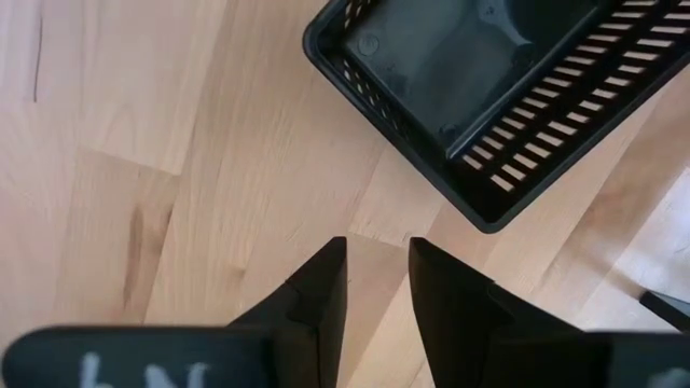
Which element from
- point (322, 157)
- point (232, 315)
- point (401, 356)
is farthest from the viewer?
point (401, 356)

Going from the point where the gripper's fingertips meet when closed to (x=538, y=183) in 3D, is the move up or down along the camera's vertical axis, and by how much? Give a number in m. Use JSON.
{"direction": "up", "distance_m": 0.023}

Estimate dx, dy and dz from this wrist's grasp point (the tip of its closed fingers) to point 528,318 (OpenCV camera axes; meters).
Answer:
(0.021, 0.003, -0.049)

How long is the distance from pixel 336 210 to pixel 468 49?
0.108 metres

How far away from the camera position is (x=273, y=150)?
0.587ft

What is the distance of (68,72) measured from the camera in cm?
15.3

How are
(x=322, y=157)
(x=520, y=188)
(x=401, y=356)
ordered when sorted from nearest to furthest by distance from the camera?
(x=520, y=188)
(x=322, y=157)
(x=401, y=356)

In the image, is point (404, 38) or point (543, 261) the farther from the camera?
point (543, 261)

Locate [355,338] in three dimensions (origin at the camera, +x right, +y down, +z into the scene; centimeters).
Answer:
(0.7, 9.5, 23.1)

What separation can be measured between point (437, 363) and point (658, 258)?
0.262 m

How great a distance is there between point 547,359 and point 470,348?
2.1 centimetres

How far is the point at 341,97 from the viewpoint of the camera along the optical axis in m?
0.174

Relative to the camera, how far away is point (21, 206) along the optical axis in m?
0.171

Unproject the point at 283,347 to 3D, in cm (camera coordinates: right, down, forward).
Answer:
(-0.6, 1.5, 3.5)

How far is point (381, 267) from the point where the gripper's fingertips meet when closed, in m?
0.109

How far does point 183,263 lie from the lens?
0.638 feet

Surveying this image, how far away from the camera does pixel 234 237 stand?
19.3cm

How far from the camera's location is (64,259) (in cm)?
18.4

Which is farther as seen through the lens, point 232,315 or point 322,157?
point 232,315

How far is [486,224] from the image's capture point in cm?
14.5

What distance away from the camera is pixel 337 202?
0.194 metres

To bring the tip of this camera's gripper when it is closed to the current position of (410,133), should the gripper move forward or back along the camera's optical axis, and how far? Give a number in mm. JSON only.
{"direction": "forward", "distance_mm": 59}

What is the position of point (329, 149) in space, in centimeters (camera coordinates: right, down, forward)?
(-0.8, -2.4, 18.3)

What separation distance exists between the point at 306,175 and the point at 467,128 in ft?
0.296

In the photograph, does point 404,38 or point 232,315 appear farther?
point 232,315

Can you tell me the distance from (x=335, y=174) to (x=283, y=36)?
7.2 cm

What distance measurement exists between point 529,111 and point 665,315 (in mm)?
197
